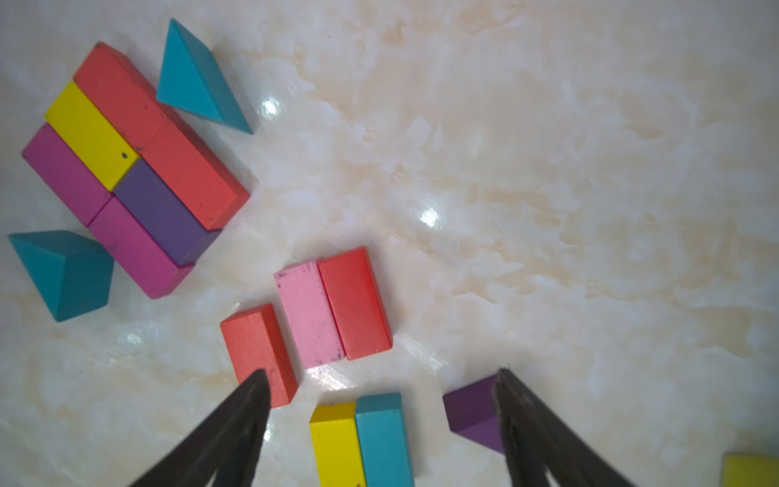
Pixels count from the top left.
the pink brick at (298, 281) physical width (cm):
3
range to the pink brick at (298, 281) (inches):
7
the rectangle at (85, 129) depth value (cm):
17
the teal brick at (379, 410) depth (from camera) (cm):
17
